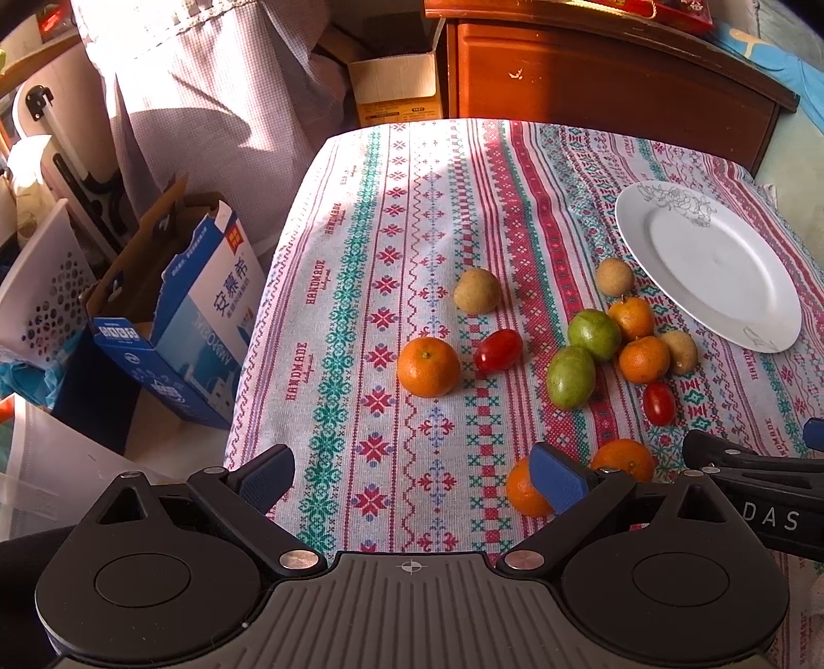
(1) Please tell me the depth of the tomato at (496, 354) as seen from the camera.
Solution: 20.8 cm
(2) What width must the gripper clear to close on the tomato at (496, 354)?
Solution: 2.1 cm
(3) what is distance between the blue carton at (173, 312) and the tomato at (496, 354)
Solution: 37.5 cm
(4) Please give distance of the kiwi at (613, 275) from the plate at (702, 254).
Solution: 12.9 cm
